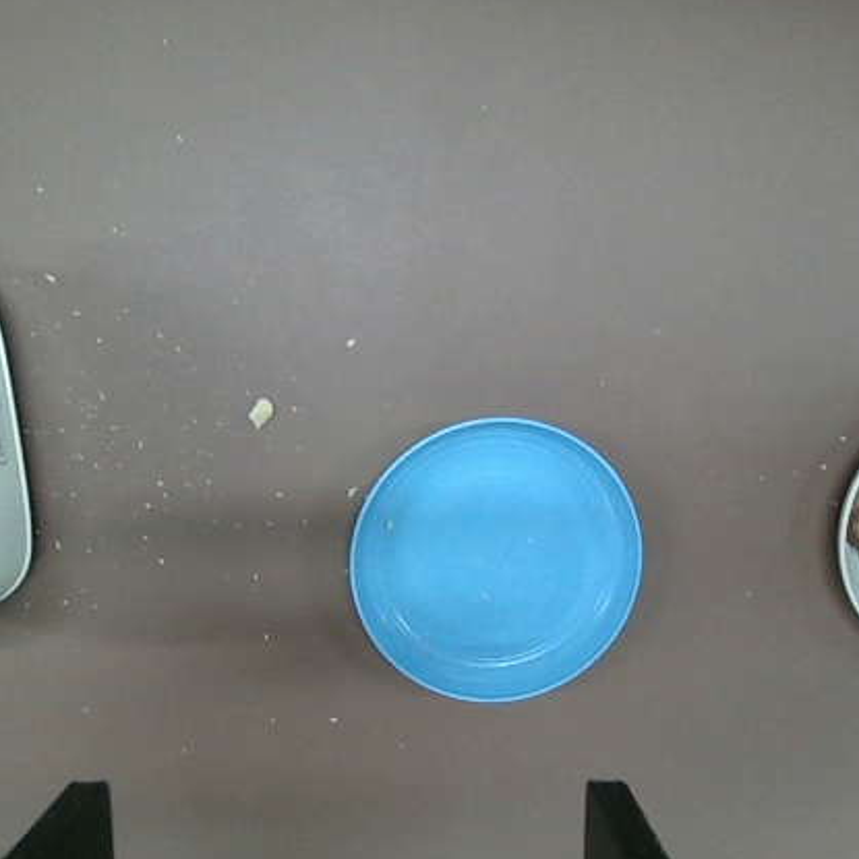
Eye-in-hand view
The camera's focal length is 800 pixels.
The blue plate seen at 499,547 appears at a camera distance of 55.9 centimetres.
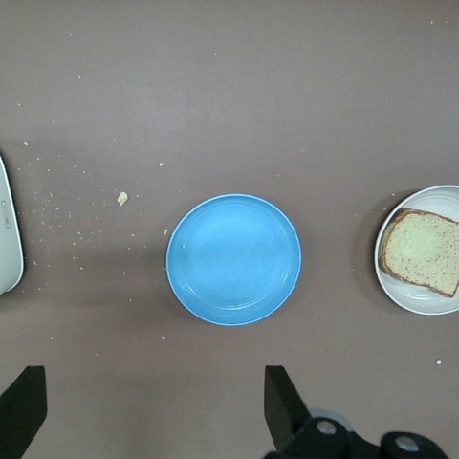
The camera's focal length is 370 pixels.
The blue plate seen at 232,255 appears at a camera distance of 56.1 centimetres.
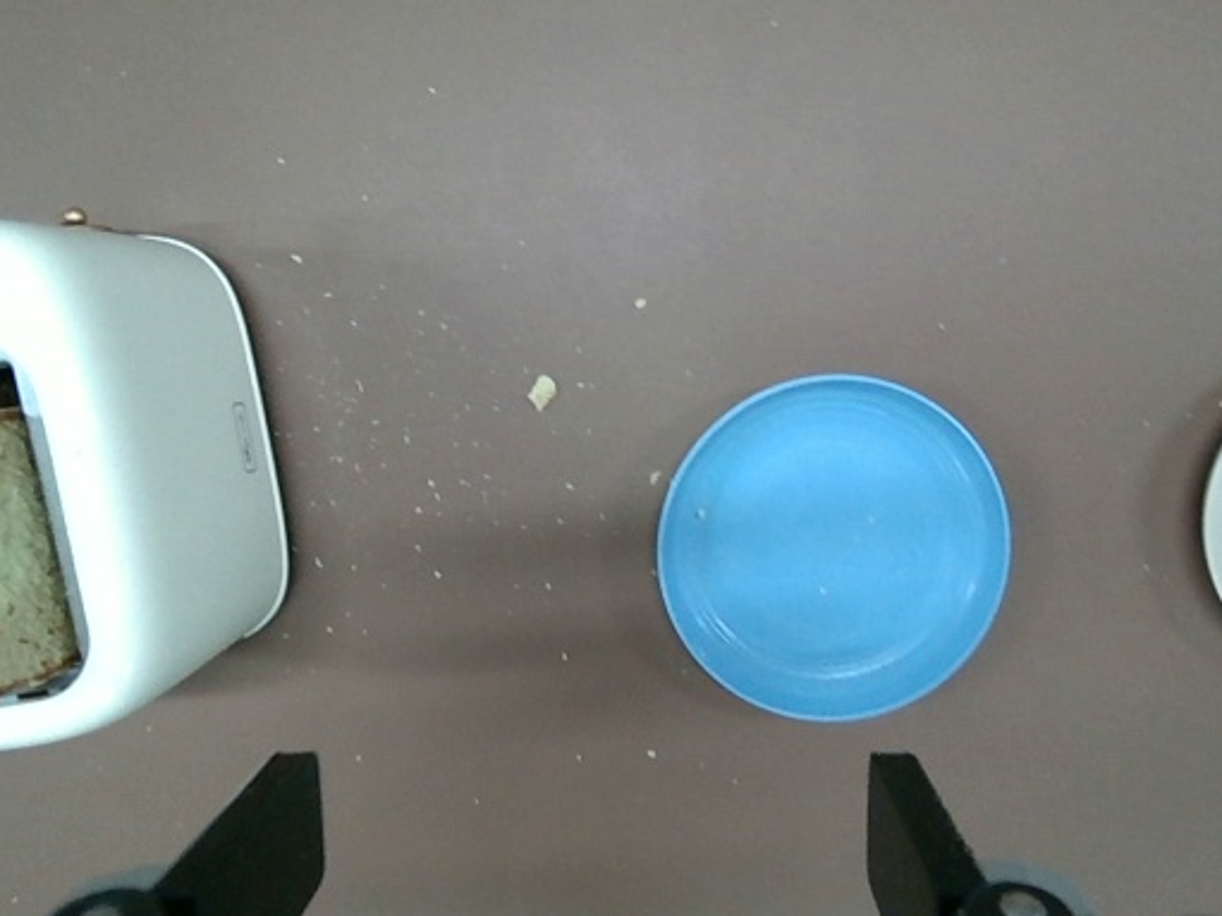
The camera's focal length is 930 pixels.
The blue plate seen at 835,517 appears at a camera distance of 53.7 centimetres.
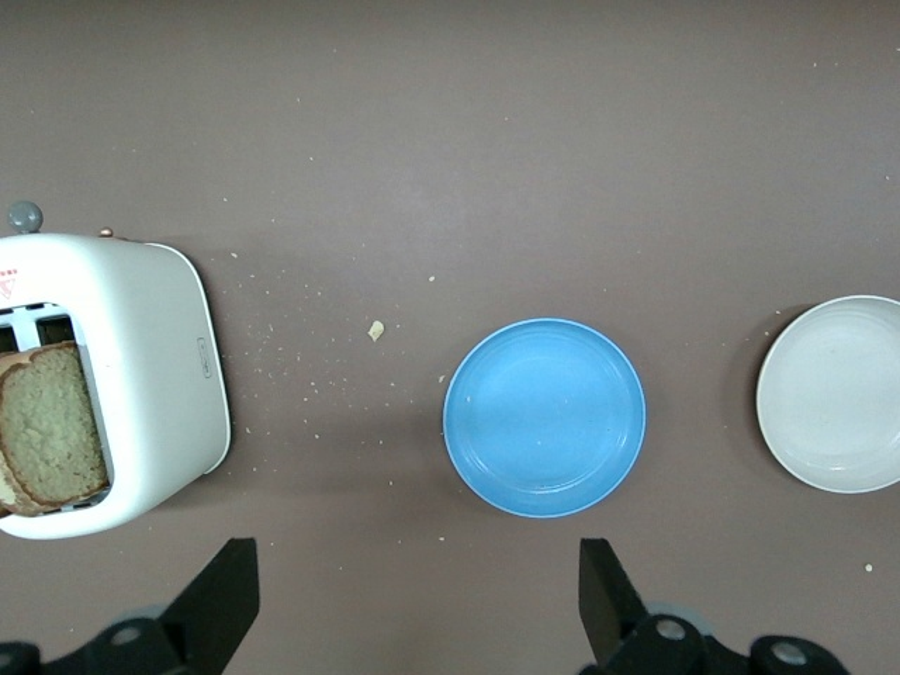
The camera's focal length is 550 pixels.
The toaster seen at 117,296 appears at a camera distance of 39.3 centimetres.
